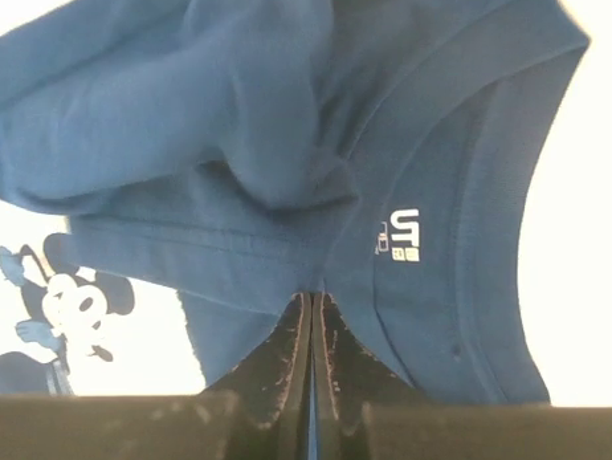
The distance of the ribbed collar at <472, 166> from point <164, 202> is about 128 mm.
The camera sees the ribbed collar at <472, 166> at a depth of 193 mm.
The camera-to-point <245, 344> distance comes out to 252 mm.
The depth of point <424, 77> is 186 mm.
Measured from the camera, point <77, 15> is 221 mm away.
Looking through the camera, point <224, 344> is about 256 mm away.
